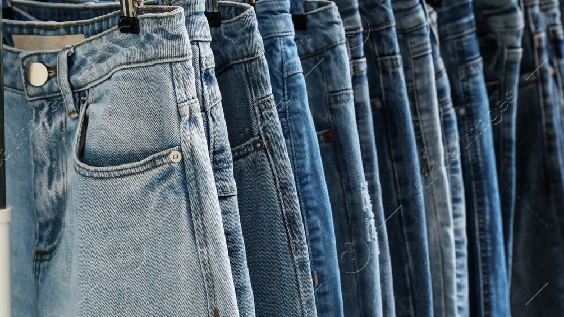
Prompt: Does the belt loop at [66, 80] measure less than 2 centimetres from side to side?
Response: yes

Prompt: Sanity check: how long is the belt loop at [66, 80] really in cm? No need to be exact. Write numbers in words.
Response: six centimetres

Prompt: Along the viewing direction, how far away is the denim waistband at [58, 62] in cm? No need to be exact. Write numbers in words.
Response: ninety-eight centimetres

